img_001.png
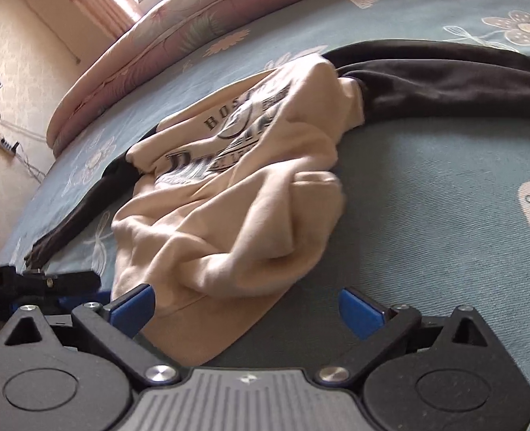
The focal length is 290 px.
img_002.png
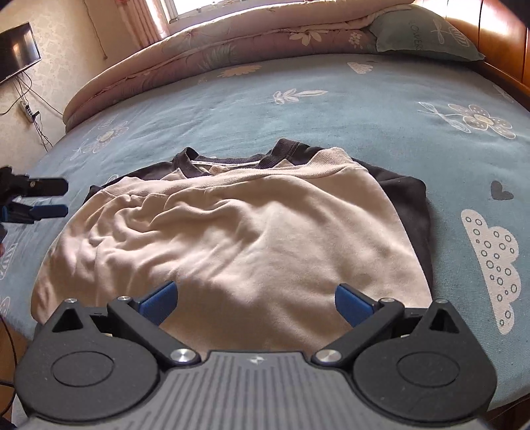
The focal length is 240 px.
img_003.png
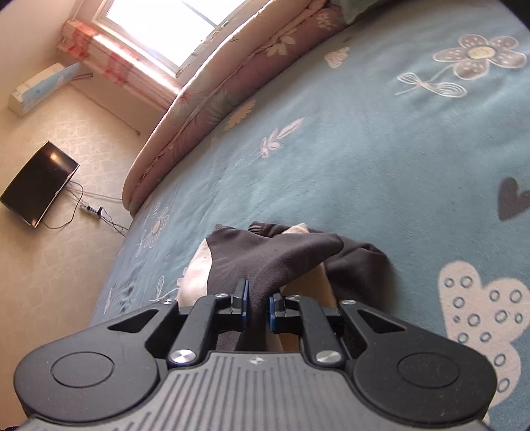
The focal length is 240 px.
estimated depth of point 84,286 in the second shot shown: 0.220 m
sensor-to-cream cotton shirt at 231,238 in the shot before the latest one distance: 0.218 m
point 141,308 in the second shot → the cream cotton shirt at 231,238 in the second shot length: 0.133 m
